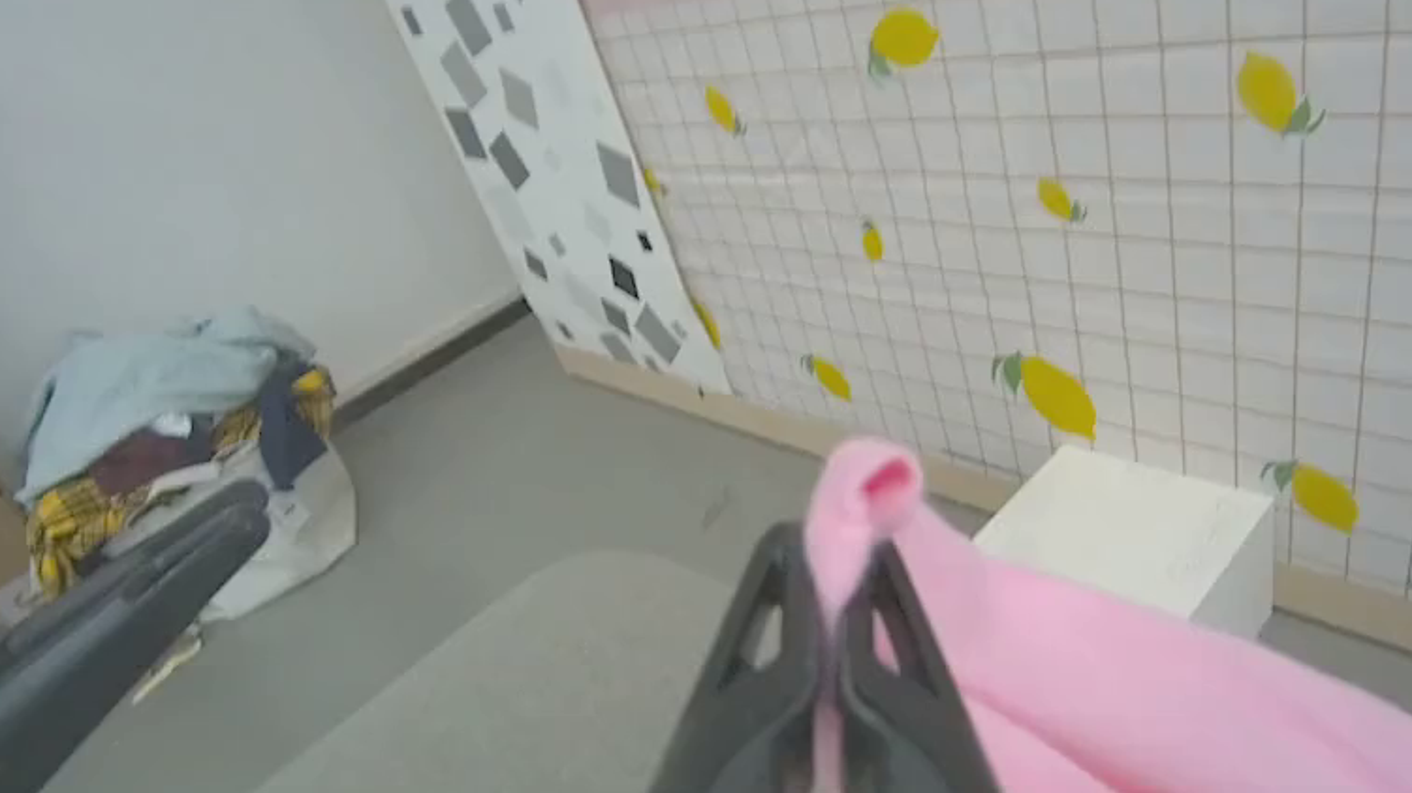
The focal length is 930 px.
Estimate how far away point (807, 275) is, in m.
1.083
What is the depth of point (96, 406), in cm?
129.6
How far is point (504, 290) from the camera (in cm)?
207.8
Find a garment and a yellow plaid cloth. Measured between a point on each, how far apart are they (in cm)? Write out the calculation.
Garment: at (130, 378), depth ≈ 130.4 cm
Yellow plaid cloth: at (72, 523), depth ≈ 127.1 cm
Gap in the image plane ≈ 21.3 cm
Depth gap = 130.4 − 127.1 = 3.3 cm
Total distance = √(gap in the image plane² + depth gap²) = √(21.3² + 3.3²) = 21.6 cm
